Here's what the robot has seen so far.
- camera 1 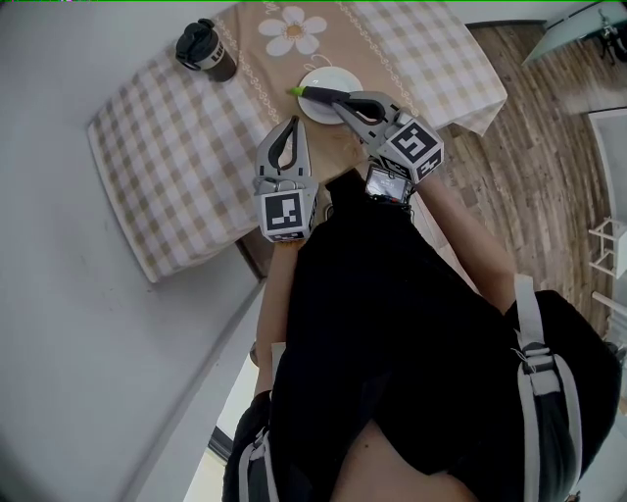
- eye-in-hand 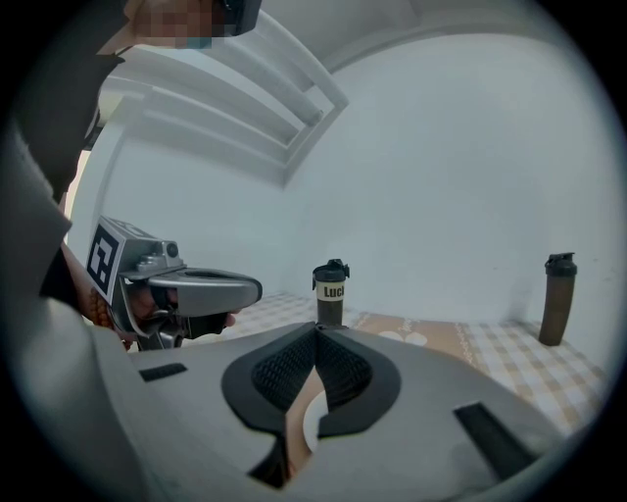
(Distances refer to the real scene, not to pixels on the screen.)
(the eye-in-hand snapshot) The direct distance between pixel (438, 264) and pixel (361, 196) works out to 404 mm.
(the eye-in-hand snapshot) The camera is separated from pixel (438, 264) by 412 mm.
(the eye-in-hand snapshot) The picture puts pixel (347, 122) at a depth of 662 mm.
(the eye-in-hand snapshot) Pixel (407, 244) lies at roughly 484 mm from the camera.
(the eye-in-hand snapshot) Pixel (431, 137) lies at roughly 411 mm from the camera.
